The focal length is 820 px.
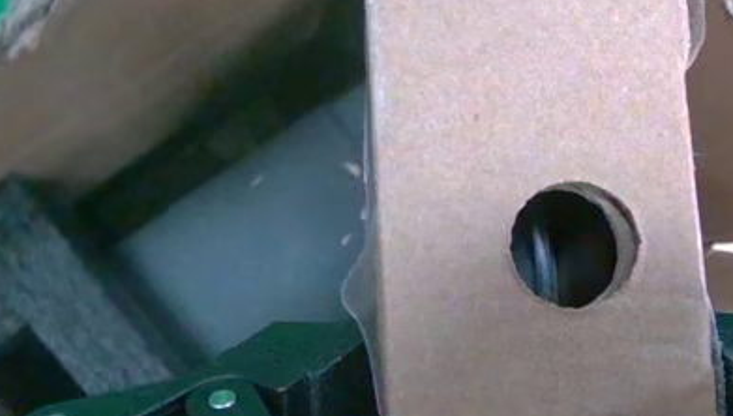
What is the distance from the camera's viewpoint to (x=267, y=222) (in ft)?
1.762

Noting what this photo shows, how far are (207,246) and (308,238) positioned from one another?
62mm

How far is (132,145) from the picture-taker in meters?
0.498

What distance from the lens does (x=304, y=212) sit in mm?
541

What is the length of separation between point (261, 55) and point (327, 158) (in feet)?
0.268

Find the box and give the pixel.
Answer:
[533, 83]

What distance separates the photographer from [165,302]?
1.728 ft

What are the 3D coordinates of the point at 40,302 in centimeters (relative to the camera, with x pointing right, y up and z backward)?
(-16.3, -4.9, -43.9)

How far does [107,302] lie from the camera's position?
1.457 feet

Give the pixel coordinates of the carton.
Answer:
[44, 83]

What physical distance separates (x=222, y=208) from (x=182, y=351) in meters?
0.092

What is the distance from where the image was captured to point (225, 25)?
43.5cm

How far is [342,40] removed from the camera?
0.540m

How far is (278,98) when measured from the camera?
54.1cm

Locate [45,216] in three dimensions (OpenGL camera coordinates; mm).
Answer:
(-161, -5, -447)
